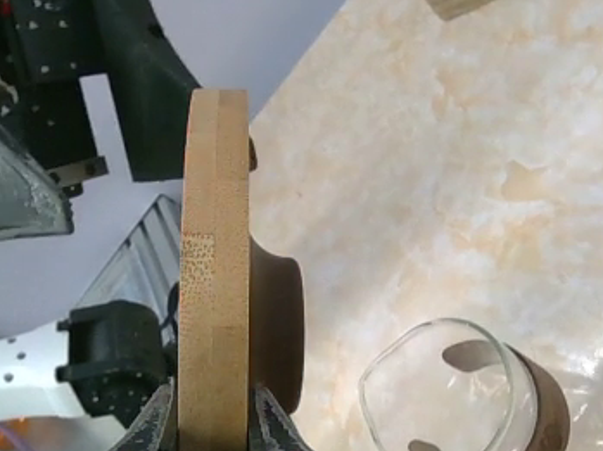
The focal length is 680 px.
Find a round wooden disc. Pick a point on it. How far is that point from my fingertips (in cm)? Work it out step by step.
Where the fingertips would meet: at (217, 401), depth: about 14.9 cm
Round wooden disc: at (213, 317), depth: about 11.5 cm
Ahead = object depth - fingertip depth = 11.5 - 14.9 = -3.4 cm
Right of the fingertips: about 0.0 cm
Down from the fingertips: about -1.9 cm
Straight-line distance = sqrt(ahead^2 + right^2 + down^2) = sqrt((-3.4)^2 + 0.0^2 + (-1.9)^2) = 3.9 cm
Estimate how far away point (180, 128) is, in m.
0.280
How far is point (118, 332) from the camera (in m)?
0.516
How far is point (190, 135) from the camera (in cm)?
13.1
